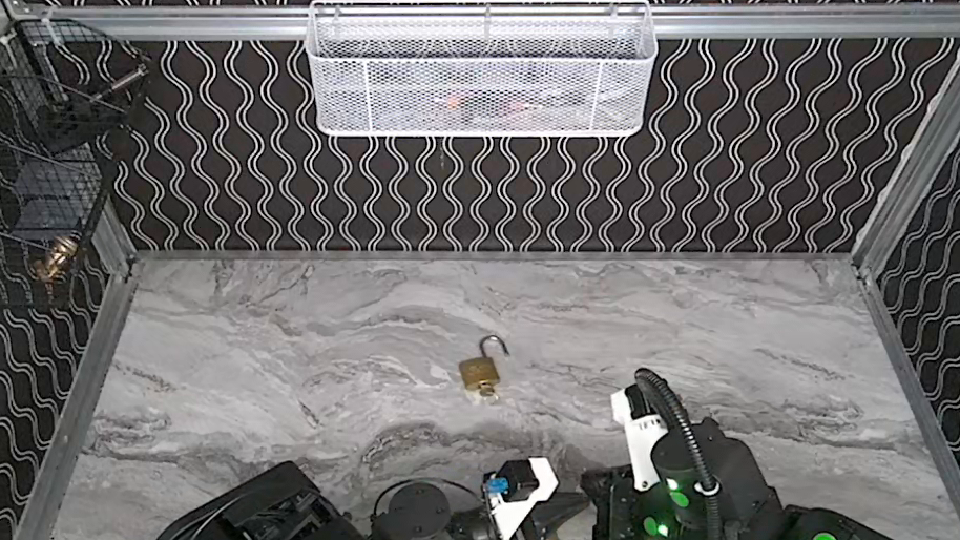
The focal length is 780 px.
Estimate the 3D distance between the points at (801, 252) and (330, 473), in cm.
82.6
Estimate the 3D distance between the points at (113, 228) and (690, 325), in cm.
87.8
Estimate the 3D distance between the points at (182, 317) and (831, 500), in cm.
91.8
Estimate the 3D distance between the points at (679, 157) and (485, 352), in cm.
40.0
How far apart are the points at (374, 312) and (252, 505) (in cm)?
62.6
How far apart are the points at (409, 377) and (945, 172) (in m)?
0.797
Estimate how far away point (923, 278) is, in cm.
113.3
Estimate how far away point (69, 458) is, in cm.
103.0
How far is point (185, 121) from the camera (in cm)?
109.1
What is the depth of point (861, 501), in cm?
97.2
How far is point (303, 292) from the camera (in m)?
1.189
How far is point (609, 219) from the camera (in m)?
1.220
